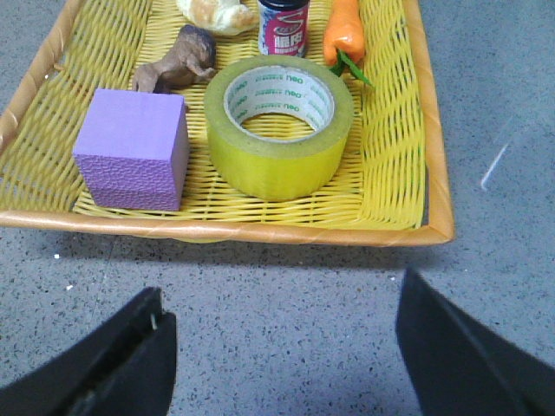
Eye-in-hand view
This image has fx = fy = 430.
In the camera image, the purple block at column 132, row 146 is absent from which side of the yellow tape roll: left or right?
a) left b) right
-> b)
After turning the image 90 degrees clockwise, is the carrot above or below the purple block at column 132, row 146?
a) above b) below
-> b)
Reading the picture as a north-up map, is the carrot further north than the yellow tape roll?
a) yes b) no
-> a)
